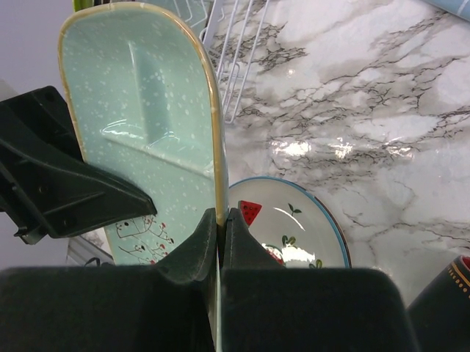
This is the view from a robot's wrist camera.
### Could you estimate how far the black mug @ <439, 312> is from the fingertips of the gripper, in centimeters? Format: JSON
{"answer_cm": 16.3}

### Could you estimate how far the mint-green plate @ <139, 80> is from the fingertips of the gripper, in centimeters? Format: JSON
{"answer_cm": 8.7}

